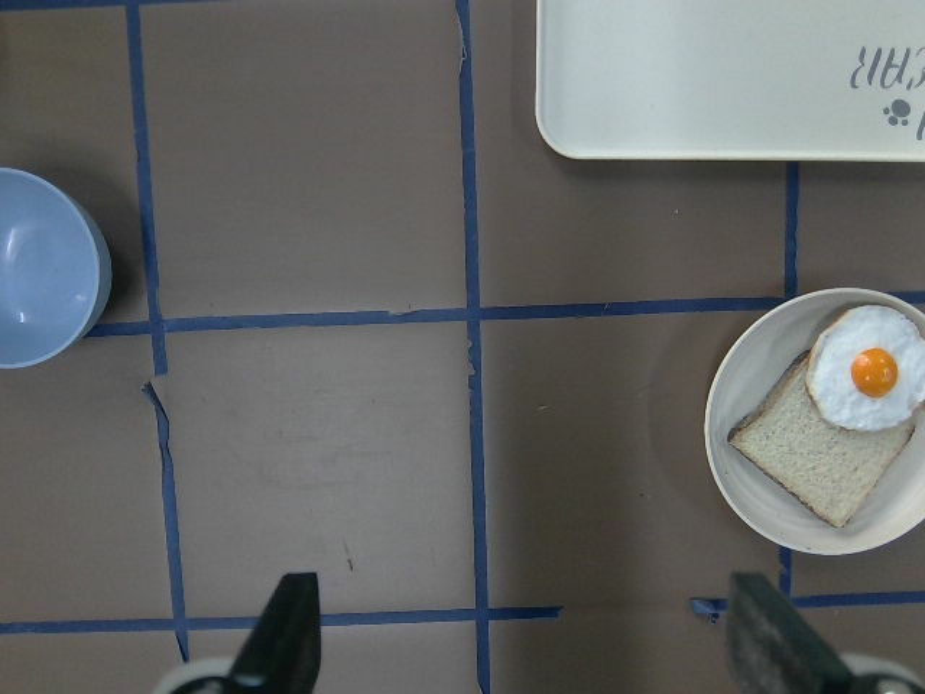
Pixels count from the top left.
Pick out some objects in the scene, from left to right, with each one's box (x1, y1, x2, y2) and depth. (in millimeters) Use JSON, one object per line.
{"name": "light blue bowl", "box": [0, 168, 111, 369], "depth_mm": 499}
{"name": "white rectangular tray", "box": [536, 0, 925, 160], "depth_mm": 489}
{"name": "white bowl", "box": [704, 288, 925, 555], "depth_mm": 507}
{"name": "bread slice", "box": [728, 353, 915, 528], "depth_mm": 499}
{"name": "fried egg", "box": [806, 305, 925, 431], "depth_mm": 481}

